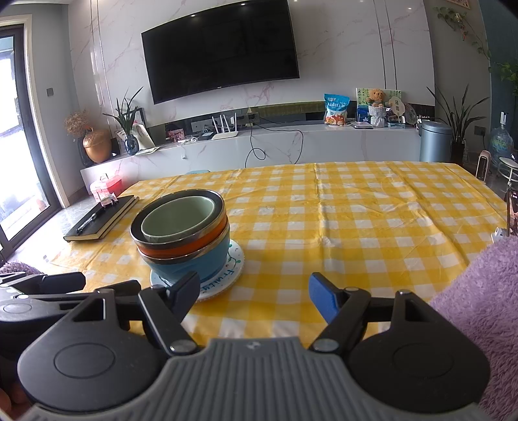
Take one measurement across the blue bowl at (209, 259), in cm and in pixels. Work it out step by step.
True size ≈ 10.2 cm
Edge pixels: (153, 271), (228, 248)
Size in pixels = √((228 − 153)² + (271 − 248)²) = 78 px
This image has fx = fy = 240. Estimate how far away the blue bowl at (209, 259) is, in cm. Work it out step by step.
Distance from the camera = focal length × true size ÷ size in pixels = 240 × 10.2 ÷ 78 = 31.4 cm
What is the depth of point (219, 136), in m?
1.84
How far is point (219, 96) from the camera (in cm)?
183.4
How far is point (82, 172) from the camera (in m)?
2.15
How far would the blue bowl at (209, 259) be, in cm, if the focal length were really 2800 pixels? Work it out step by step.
Distance from the camera = focal length × true size ÷ size in pixels = 2800 × 10.2 ÷ 78 = 366.2 cm
